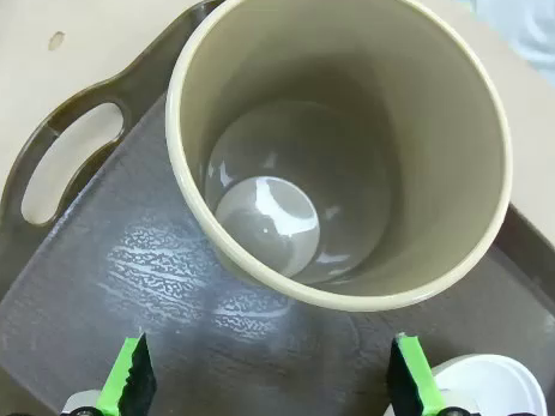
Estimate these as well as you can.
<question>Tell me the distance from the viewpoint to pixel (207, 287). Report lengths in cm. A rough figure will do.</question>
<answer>24</answer>
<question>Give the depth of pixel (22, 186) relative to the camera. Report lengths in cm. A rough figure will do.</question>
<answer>21</answer>
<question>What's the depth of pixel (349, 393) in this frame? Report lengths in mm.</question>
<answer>242</answer>
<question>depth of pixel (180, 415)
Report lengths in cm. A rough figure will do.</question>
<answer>23</answer>
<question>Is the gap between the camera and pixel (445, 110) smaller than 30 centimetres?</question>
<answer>Yes.</answer>
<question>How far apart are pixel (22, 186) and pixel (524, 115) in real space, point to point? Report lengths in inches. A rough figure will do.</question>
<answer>14</answer>
